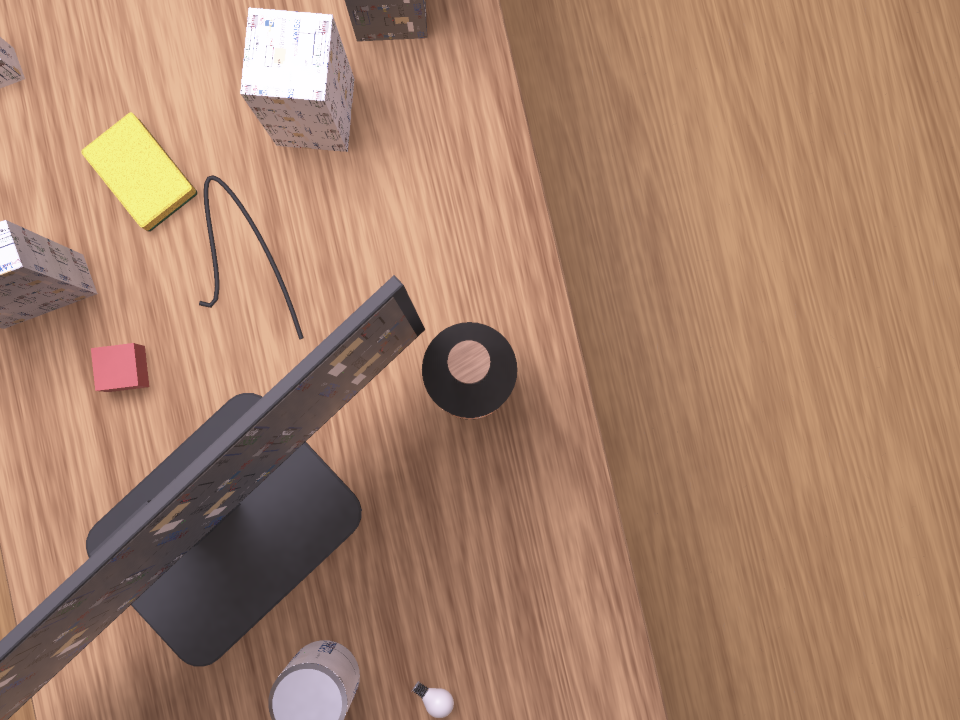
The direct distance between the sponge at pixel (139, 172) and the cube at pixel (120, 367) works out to 18.2 centimeters.
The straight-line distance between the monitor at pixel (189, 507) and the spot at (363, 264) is 43.6 centimeters.
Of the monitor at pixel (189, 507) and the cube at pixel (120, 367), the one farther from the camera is the cube.
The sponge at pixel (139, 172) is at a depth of 115.7 centimeters.
